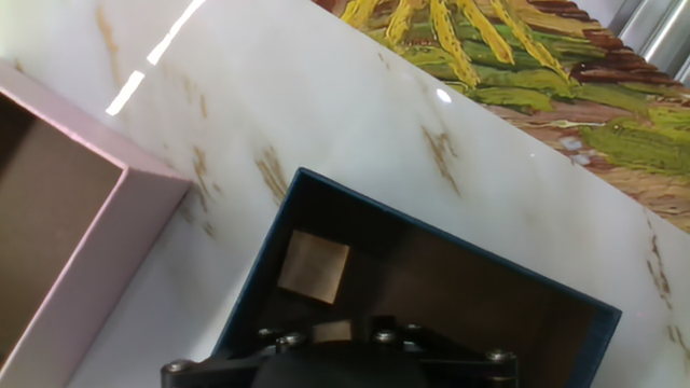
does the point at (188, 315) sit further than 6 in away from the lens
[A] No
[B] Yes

[B]

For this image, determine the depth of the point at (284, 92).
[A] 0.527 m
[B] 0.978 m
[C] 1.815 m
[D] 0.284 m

[D]

